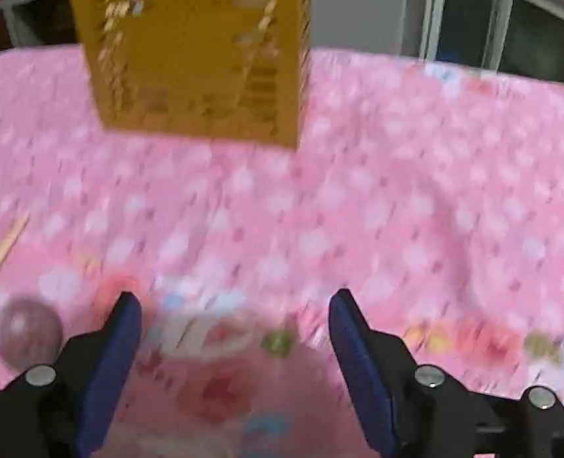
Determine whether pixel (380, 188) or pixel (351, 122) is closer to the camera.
Pixel (380, 188)
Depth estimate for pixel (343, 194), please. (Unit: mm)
233 millimetres
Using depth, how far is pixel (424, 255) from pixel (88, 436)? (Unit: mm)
176 millimetres
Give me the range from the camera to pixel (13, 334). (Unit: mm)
152 millimetres
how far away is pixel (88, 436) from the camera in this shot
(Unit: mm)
67 millimetres
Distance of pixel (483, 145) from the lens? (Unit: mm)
271 millimetres
